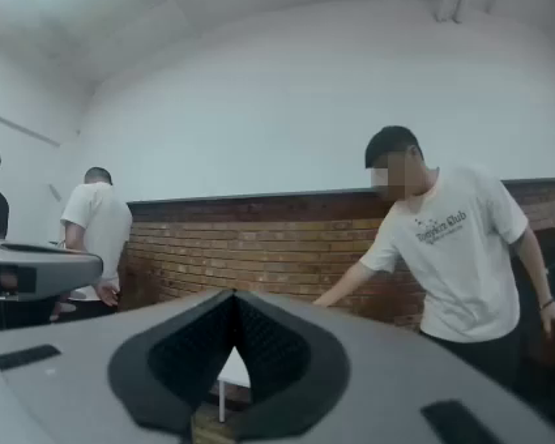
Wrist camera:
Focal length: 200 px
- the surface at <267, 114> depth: 42.5 in.
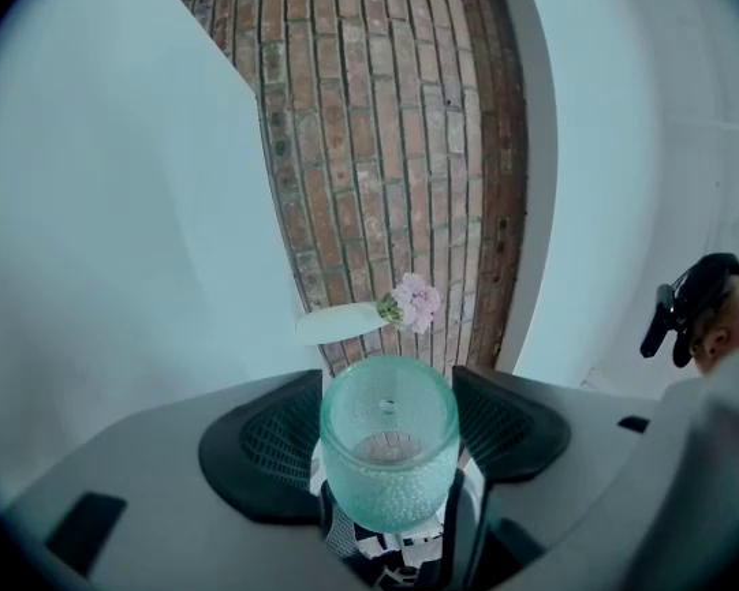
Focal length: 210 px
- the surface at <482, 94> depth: 13.4 in.
